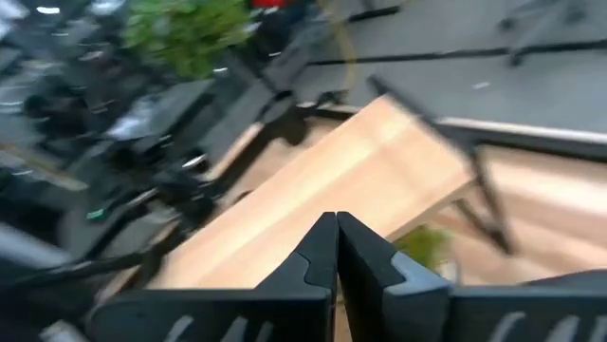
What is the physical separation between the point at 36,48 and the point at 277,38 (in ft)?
7.447

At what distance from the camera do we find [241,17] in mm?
619

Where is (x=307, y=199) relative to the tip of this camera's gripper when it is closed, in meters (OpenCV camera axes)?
(-0.012, 0.016, 0.260)

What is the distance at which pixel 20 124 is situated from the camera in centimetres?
273.8

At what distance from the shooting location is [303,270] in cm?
6.5

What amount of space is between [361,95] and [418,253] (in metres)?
2.197

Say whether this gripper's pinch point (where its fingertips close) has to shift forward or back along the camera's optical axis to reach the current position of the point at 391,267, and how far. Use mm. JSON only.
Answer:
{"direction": "back", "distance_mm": 43}

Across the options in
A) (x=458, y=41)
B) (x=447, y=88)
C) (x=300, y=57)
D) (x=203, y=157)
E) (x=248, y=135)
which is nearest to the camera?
(x=203, y=157)

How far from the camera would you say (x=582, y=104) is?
1.322 m

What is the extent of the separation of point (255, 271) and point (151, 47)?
460 mm

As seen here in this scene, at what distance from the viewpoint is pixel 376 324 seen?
0.063 metres

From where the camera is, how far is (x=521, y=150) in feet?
1.352

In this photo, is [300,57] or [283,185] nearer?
[283,185]

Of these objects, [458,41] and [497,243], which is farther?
[458,41]

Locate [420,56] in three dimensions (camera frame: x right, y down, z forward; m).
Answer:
(0.830, -0.853, 2.287)

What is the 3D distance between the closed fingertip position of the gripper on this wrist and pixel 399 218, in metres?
0.183

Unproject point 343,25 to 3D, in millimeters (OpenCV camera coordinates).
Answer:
(404, -1705, 3592)

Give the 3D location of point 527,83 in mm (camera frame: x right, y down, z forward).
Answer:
(1113, -447, 1553)

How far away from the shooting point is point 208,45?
597mm

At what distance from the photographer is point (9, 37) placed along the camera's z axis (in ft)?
8.340

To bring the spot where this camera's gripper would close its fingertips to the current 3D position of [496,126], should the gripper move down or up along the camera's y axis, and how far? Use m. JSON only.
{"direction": "up", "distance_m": 0.084}

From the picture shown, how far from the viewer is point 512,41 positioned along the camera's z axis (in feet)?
5.990

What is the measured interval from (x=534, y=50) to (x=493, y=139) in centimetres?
167.1

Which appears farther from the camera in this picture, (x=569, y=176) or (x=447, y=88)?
(x=447, y=88)

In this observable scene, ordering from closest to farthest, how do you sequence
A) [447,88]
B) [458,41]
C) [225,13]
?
[225,13], [447,88], [458,41]

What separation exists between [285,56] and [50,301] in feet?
11.393

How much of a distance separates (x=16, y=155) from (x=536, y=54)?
13.385 ft
